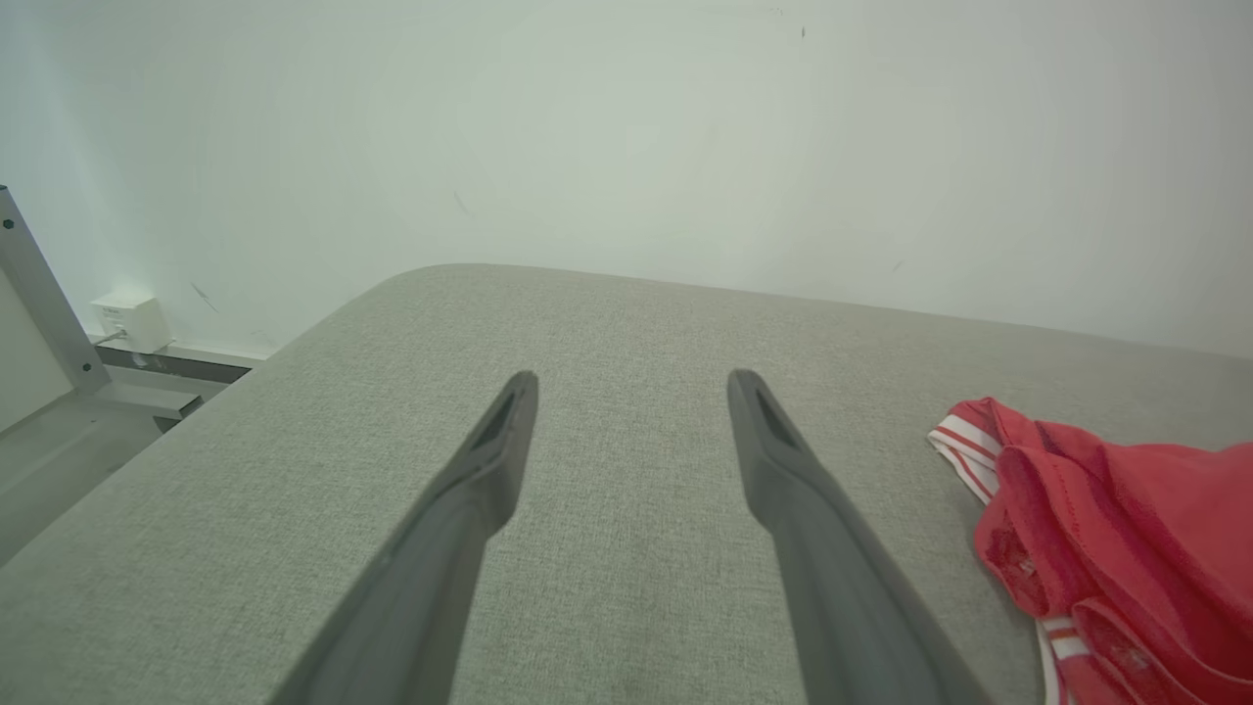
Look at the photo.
width of the wall socket box at [131, 322] in scene (centimeters) = 9.2
the garment at [1115, 529] distance from lens (centimeters) = 19.3
